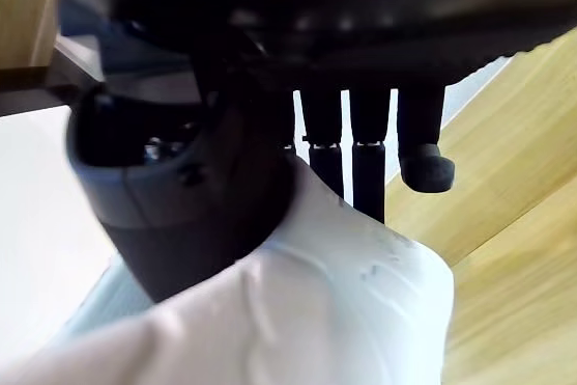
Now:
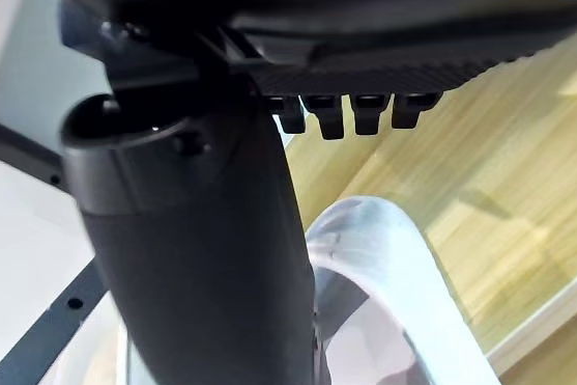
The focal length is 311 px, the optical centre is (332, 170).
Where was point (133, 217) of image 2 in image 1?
on the gripper
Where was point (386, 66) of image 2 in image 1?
on the gripper
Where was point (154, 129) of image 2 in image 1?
on the gripper
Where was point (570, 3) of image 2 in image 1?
on the gripper
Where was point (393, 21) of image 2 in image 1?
on the gripper
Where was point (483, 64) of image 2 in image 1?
on the gripper
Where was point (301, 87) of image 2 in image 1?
on the gripper
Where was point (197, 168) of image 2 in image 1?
on the gripper
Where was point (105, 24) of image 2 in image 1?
on the gripper
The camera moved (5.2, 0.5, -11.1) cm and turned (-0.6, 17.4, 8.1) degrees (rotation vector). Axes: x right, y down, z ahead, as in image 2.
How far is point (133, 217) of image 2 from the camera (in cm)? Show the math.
Match in image 1: it moves with the camera, so can't triangulate
Estimated depth ≈ 5.0 cm
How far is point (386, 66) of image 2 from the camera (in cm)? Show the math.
Match in image 1: it moves with the camera, so can't triangulate
Estimated depth ≈ 6.3 cm
